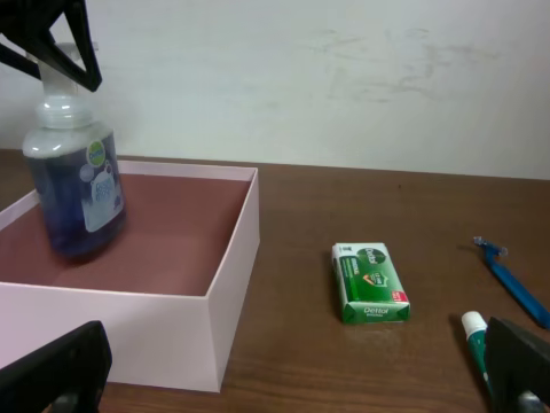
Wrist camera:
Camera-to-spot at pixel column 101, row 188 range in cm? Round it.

32 cm.

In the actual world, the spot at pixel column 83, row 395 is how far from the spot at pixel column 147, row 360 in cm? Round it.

18 cm.

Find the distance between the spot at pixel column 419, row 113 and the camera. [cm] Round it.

56 cm.

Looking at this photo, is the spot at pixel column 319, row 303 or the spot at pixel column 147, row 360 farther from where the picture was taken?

The spot at pixel column 319, row 303.

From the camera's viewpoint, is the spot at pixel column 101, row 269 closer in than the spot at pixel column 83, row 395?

No.

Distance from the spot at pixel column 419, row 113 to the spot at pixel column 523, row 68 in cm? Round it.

15 cm.

